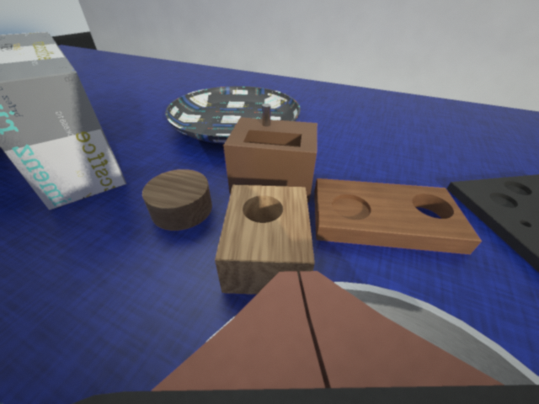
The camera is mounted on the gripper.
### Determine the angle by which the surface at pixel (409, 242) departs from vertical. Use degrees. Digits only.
0

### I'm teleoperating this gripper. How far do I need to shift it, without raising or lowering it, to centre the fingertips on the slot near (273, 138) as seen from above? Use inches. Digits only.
5

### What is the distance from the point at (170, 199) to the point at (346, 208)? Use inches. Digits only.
5

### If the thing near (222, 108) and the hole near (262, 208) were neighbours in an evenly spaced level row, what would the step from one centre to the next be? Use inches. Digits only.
8

